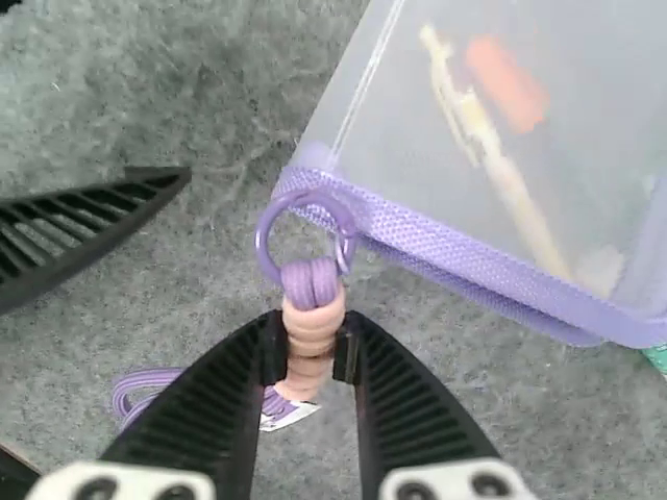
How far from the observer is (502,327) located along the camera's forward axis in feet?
0.729

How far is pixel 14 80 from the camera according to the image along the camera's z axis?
0.185 m

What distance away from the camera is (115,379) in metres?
0.221

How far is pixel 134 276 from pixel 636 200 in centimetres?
22.5

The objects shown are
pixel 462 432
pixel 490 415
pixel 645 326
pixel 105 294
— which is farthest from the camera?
pixel 490 415

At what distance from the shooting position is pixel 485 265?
13.7 centimetres

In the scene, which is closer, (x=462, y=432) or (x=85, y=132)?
(x=462, y=432)

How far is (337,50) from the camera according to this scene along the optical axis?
0.188 meters

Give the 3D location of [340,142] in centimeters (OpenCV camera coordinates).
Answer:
(-0.1, -4.6, 19.7)

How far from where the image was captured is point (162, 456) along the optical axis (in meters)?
0.079

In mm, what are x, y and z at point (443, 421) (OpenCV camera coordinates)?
(19, 33, 90)

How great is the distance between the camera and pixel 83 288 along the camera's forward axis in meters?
0.209

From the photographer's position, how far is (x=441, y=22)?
18.7 cm

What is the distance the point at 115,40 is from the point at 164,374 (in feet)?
0.476

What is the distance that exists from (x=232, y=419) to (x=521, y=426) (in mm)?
191

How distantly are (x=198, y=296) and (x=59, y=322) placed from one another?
6.4 centimetres

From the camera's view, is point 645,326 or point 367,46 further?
point 367,46
